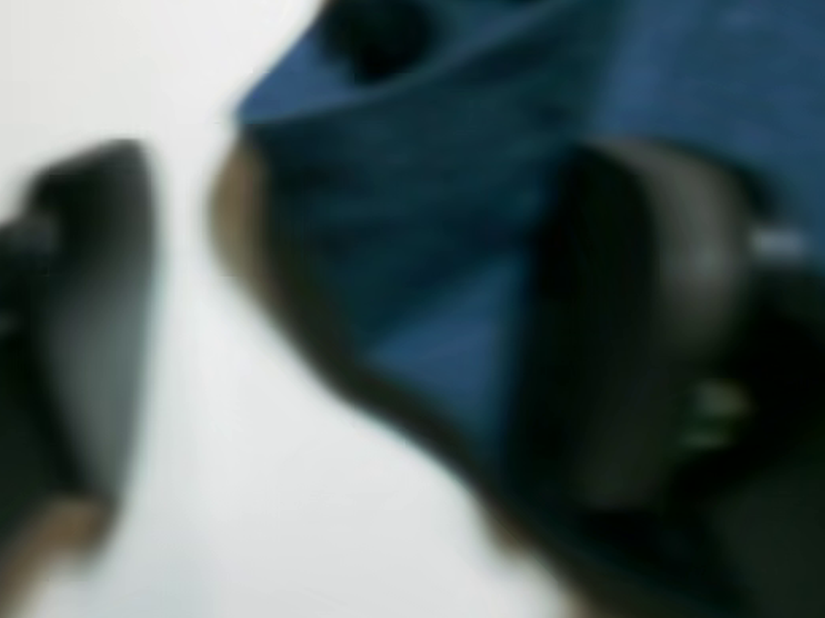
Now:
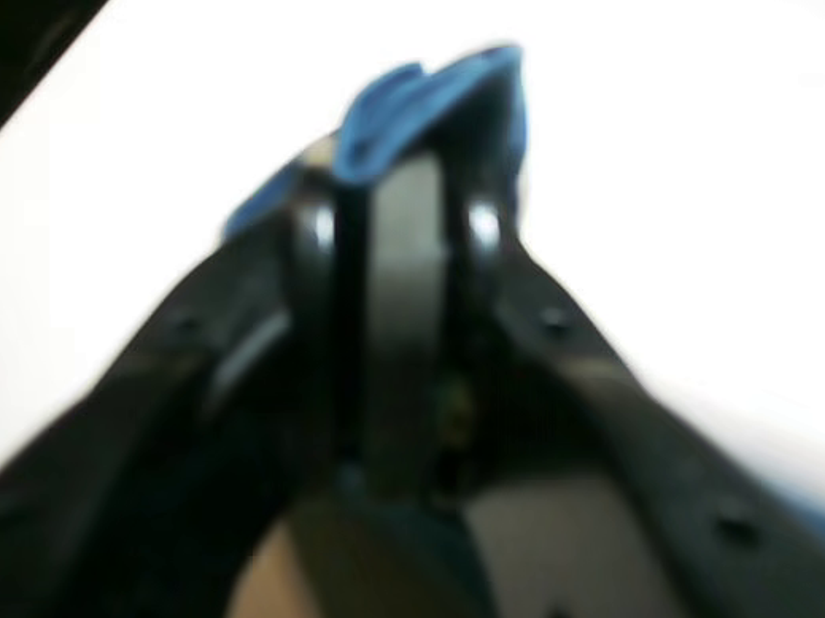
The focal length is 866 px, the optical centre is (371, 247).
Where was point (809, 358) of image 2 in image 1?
out of view
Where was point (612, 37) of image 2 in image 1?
out of view
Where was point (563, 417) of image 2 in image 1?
on the gripper
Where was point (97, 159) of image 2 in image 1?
out of view
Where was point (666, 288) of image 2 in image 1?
out of view
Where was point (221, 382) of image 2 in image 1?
on the gripper
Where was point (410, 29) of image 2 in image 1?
out of view
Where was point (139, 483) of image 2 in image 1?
on the gripper
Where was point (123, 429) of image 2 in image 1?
on the gripper
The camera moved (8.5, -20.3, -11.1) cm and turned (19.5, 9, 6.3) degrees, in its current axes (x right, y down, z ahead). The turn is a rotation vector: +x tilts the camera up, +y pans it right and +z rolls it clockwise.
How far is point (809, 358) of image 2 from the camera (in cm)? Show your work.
Match in image 1: out of view, so can't triangulate
Estimated depth ≈ 36.8 cm
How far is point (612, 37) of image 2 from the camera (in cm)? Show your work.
Match in image 1: out of view, so can't triangulate
Estimated depth ≈ 46.3 cm
